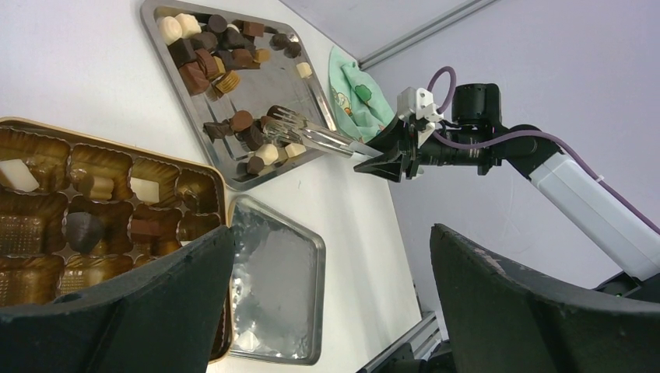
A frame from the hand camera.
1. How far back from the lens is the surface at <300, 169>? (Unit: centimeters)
About 56.0 centimeters
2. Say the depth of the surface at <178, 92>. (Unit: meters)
About 0.390 meters
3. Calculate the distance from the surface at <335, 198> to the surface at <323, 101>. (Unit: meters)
About 0.205 meters
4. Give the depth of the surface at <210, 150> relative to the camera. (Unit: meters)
About 0.401 meters
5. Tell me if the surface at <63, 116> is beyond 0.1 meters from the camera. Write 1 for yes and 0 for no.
1
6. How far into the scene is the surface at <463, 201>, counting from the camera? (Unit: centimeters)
About 84.7 centimeters
